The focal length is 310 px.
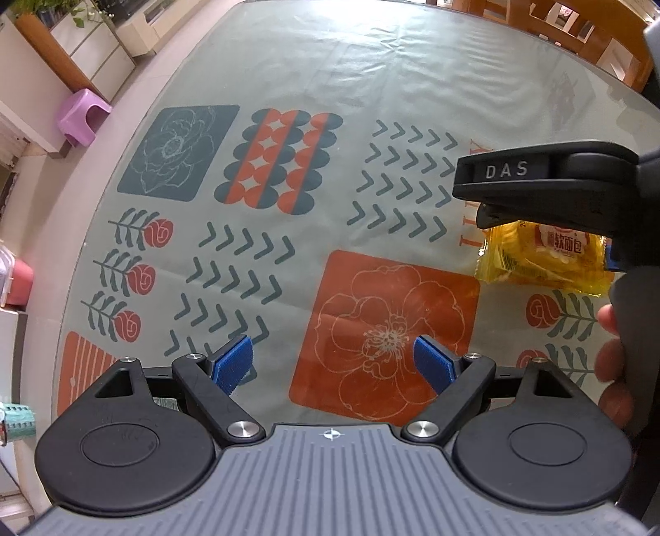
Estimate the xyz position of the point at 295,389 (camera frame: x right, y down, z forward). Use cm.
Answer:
(-2.3, 7.4, 17.5)

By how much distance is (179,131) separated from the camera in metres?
0.238

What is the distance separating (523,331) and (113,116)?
6.768 ft

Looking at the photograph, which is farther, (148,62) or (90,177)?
(148,62)

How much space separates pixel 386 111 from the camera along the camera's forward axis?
22.3 centimetres

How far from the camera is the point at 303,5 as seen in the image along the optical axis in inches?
11.27

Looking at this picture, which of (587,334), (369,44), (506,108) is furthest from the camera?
(369,44)

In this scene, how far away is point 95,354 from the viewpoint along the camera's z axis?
0.621 feet

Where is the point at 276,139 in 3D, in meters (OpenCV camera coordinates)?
(-0.045, -0.099, 0.223)

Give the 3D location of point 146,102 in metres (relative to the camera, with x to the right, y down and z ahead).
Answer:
(-1.041, -0.906, 1.293)

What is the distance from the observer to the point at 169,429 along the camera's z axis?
0.055m

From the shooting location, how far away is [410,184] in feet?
0.668

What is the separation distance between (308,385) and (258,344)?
4.0cm

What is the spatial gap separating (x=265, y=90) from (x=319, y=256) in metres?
0.169

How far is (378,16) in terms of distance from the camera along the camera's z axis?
26.6 cm

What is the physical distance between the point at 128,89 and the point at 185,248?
2.011 m

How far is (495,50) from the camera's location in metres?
0.241

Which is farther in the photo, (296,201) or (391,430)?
(296,201)

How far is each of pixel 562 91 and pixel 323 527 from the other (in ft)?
1.274

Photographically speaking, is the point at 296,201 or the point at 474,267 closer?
the point at 474,267

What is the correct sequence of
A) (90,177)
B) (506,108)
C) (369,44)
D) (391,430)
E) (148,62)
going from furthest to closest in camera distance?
(148,62) > (90,177) > (369,44) > (506,108) > (391,430)

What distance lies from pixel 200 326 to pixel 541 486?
0.657 feet

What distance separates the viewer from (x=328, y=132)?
22.0 centimetres
